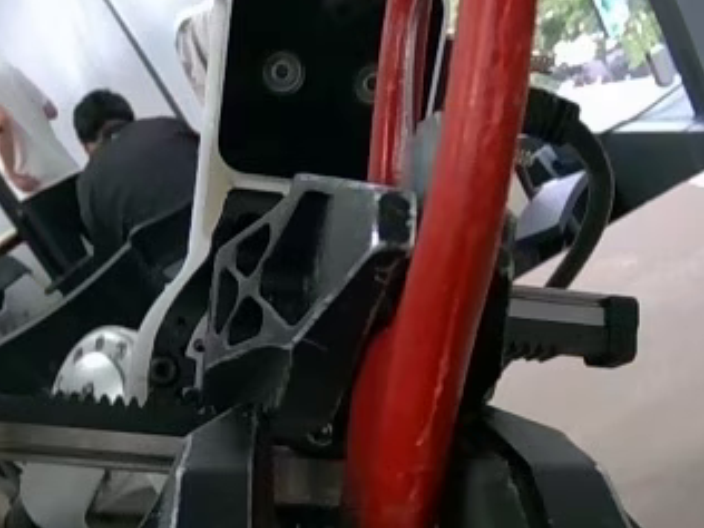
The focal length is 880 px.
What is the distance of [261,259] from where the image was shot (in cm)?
10.0

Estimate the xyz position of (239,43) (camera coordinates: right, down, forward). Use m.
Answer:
(-0.023, -0.044, 0.179)

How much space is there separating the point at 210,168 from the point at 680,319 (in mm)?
325

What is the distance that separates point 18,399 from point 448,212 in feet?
0.28

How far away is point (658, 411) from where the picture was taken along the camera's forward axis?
38.7 cm

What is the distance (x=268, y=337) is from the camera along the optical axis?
0.09 metres

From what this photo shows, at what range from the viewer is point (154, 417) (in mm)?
137

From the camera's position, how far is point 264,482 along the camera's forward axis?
7.7 cm

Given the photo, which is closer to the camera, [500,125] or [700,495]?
[500,125]

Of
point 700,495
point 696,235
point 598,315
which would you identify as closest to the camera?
point 598,315

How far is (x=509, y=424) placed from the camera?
0.09 meters

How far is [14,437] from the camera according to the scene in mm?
126

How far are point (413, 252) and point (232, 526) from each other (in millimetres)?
27

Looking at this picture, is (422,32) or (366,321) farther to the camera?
(422,32)

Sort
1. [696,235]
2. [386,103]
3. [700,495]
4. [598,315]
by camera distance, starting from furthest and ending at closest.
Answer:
[696,235], [700,495], [598,315], [386,103]

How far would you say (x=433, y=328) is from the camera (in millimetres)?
72

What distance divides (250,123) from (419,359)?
118 millimetres

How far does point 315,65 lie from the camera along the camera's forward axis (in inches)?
7.12

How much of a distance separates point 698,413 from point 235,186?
26.3 cm

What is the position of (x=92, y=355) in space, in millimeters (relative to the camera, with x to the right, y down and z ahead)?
(-82, 29, 269)

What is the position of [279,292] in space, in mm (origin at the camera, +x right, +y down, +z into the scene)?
(-8, 3, 96)

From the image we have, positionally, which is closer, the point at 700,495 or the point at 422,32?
the point at 422,32

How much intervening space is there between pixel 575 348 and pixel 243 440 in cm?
7.9
